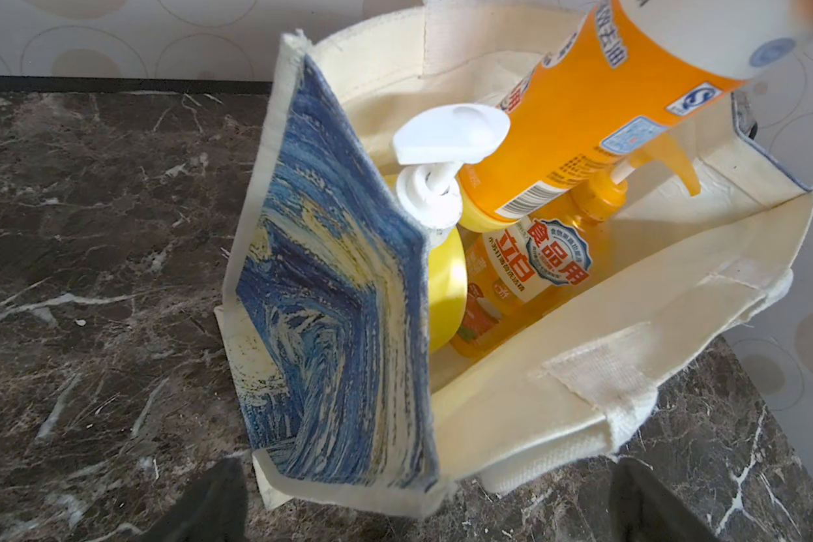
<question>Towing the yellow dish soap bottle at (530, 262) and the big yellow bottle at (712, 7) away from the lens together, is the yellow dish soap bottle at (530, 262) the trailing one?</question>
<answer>No</answer>
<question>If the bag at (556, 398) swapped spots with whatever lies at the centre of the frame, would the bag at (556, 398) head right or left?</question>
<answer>Left</answer>
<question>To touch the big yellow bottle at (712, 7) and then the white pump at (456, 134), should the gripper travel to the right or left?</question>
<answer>Left</answer>
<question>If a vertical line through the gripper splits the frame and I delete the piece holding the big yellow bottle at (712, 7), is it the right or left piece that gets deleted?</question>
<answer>Right</answer>
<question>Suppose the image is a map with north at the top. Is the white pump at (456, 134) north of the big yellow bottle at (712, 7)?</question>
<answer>No</answer>
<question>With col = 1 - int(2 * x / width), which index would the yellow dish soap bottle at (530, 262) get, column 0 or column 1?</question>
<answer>Column 0</answer>
